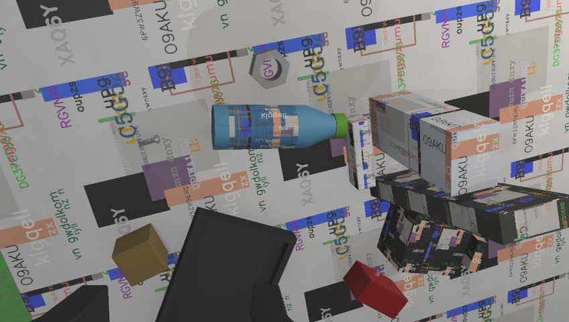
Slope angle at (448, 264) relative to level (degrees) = 0
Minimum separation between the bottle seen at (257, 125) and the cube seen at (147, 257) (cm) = 12.1
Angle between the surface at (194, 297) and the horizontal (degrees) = 0
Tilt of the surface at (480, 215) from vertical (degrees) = 0
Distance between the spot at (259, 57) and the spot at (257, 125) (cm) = 7.4
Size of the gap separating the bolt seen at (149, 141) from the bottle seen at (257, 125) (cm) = 5.7
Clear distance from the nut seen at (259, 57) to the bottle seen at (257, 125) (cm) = 1.7
